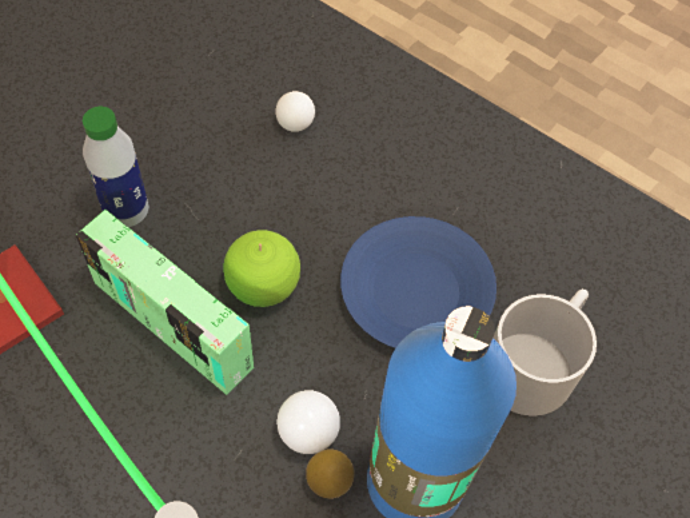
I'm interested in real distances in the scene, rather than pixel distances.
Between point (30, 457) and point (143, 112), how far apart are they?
0.41m

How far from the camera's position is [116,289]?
880 millimetres

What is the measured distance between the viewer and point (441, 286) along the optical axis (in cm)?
93.6

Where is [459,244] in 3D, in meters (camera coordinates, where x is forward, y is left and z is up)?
(0.947, -0.116, 0.014)

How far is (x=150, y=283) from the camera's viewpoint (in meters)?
0.82

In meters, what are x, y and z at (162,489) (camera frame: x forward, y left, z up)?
(0.822, 0.165, -0.207)

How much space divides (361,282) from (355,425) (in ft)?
0.48

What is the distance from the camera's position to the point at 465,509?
82.5 centimetres

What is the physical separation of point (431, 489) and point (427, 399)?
13.7 cm

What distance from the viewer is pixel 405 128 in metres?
1.04

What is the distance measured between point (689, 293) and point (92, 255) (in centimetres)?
58.7

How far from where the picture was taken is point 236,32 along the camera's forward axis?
3.622ft

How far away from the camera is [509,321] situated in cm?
86.9

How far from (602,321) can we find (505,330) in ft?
0.36

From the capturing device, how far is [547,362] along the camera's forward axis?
89.8 centimetres

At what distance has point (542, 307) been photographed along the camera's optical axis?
864 mm

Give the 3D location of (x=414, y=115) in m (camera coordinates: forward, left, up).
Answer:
(1.050, -0.077, 0.160)
